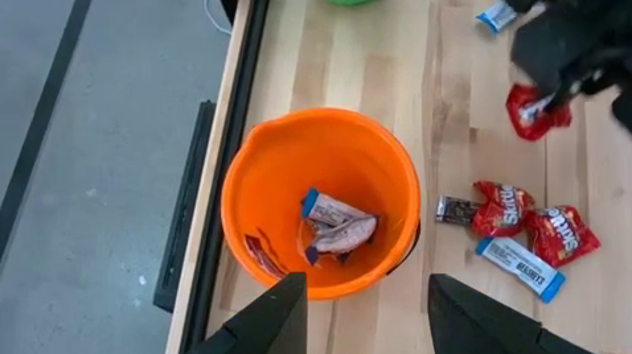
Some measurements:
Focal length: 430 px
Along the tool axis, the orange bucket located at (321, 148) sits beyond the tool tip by 31.2 cm.
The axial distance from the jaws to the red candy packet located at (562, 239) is 31.0 cm.
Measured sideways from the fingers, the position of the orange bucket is 1.9 cm to the left.
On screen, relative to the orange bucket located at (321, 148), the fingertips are lower.
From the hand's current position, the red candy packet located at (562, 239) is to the right.
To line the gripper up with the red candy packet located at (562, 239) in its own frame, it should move 22.8 cm to the right and 11.7 cm down.
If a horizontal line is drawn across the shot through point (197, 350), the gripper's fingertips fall above it.
